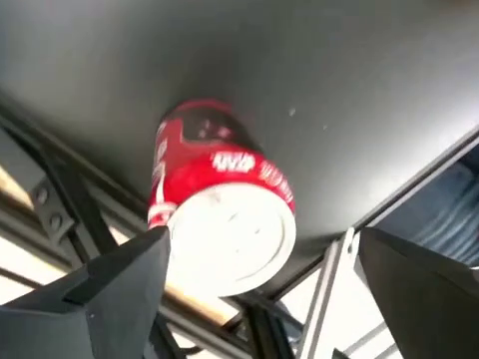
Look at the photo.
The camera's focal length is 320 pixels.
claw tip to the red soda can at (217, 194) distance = 1 inch
